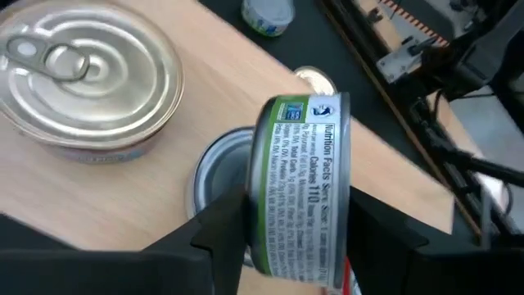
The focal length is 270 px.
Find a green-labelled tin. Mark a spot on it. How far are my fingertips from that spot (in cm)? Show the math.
Where the fingertips would meet: pixel (288, 196), depth ≈ 11.0 cm
Green-labelled tin: pixel (299, 161), depth ≈ 8.7 cm
Ahead = object depth - fingertip depth = 8.7 - 11.0 = -2.3 cm
Right of the fingertips ≈ 0.1 cm
Down from the fingertips ≈ -1.6 cm
Distance = √(ahead² + right² + down²) = √((-2.3)² + 0.1² + (-1.6)²) = 2.8 cm
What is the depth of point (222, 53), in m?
0.217
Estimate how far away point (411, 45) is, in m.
0.598
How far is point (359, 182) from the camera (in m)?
0.240
